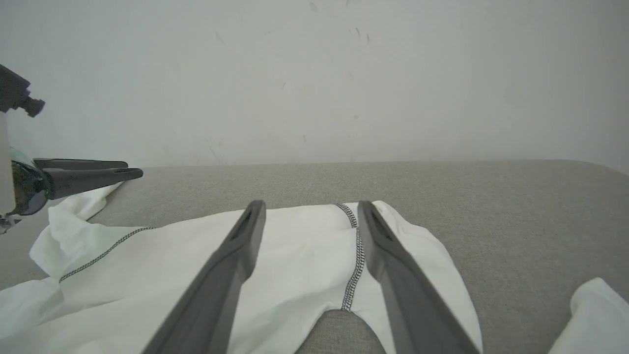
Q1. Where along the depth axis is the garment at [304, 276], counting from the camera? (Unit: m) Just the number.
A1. 0.220

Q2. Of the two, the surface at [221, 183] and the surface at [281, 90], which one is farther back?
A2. surface at [281, 90]

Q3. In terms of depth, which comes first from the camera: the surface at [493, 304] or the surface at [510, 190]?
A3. surface at [493, 304]

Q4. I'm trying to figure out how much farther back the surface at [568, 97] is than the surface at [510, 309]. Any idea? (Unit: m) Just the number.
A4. 0.242

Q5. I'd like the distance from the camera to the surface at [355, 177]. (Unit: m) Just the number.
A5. 0.385

